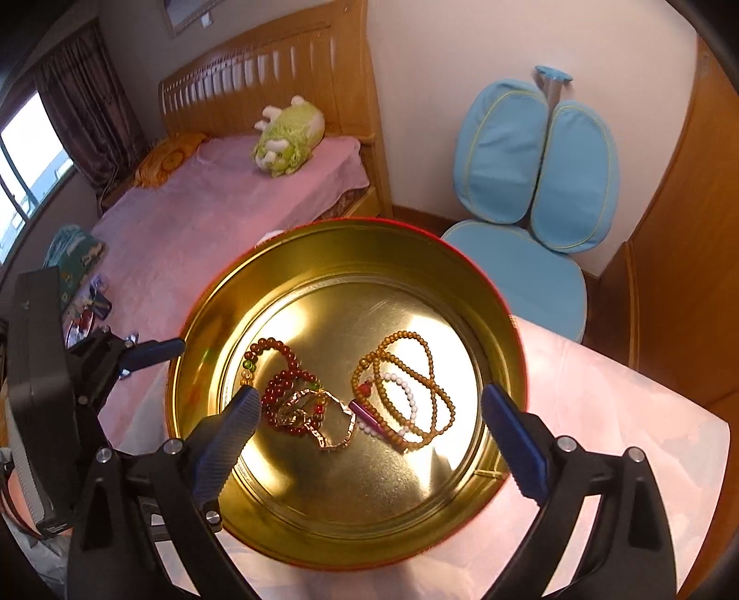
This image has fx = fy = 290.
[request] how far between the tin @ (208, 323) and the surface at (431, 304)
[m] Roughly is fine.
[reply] 0.21
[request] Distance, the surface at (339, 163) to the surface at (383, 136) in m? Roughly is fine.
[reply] 0.33
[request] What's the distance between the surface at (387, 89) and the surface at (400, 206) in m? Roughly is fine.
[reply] 0.60
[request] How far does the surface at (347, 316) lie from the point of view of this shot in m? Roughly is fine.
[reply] 0.28
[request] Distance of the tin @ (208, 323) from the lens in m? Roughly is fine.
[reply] 0.23
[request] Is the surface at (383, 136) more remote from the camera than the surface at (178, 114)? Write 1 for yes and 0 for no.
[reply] 0
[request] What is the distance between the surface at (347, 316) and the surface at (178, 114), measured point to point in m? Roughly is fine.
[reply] 2.08
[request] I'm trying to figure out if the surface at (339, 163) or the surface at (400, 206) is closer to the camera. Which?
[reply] surface at (339, 163)
